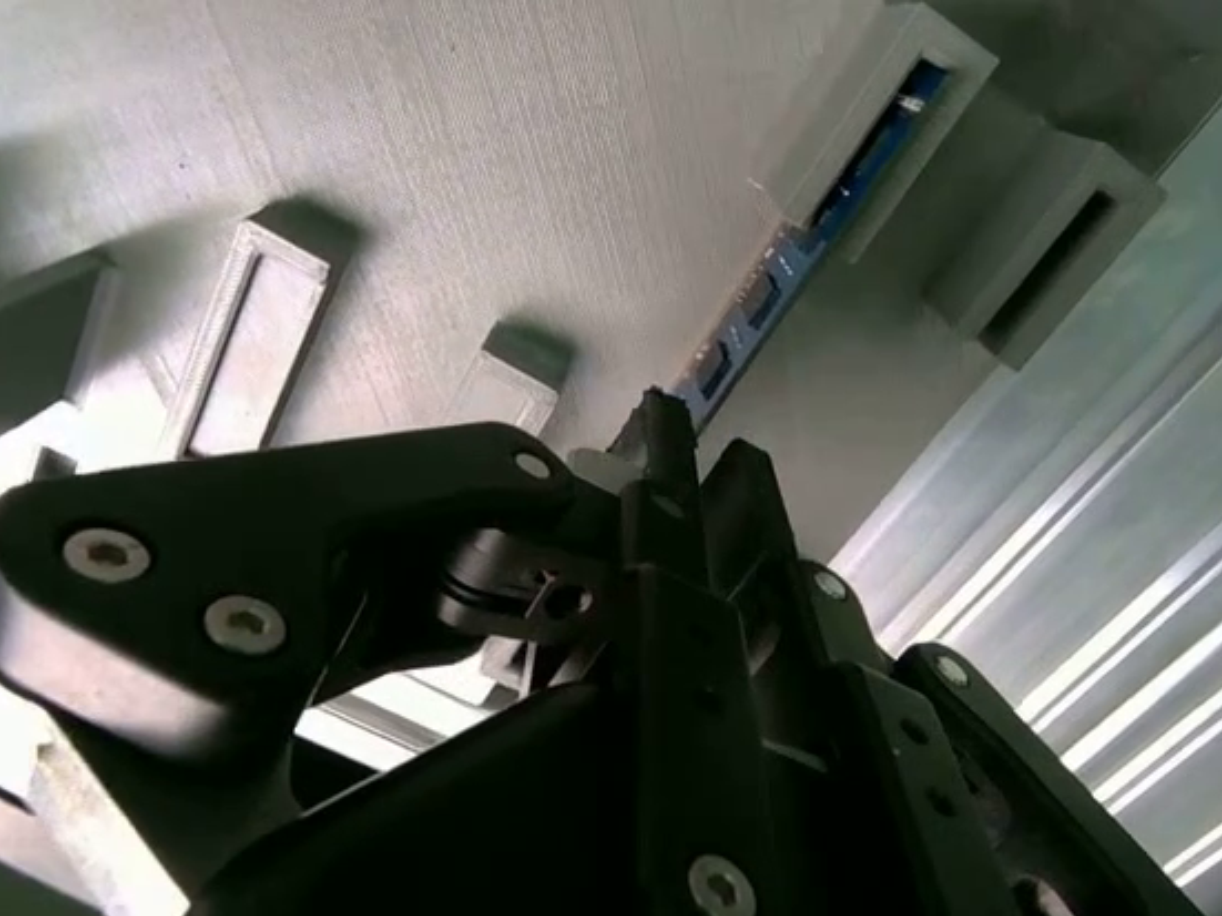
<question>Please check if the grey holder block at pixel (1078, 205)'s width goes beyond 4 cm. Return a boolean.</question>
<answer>false</answer>
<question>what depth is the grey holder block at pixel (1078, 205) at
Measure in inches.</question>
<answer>5.4 in</answer>
